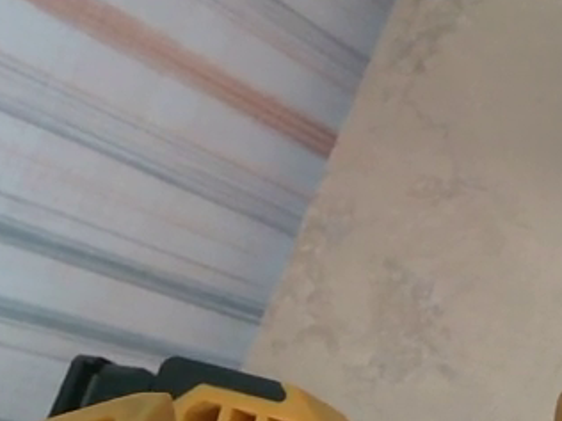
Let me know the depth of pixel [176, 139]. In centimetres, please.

77.6

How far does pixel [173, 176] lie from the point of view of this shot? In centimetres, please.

78.2

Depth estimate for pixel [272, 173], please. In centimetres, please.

84.2

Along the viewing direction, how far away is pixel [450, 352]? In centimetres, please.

56.6

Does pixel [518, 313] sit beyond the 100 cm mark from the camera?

No

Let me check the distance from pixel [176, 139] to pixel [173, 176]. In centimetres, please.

4.1

